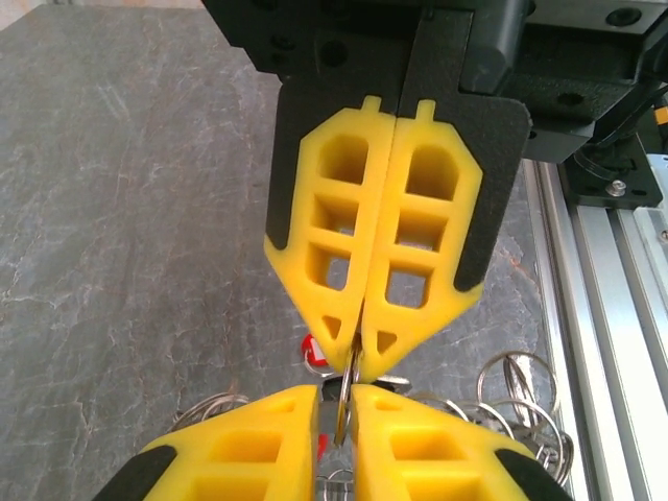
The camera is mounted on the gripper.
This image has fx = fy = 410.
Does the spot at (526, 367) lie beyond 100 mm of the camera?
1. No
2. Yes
2. Yes
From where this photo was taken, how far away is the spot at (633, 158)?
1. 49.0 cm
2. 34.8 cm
2. 34.8 cm
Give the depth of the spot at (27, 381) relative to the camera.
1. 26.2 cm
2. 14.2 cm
1. 26.2 cm
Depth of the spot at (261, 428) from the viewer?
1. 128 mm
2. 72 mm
2. 72 mm
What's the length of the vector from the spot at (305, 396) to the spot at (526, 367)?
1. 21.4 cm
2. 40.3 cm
1. 21.4 cm
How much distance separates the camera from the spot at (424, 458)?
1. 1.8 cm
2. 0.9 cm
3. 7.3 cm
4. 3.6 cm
3. 7.3 cm
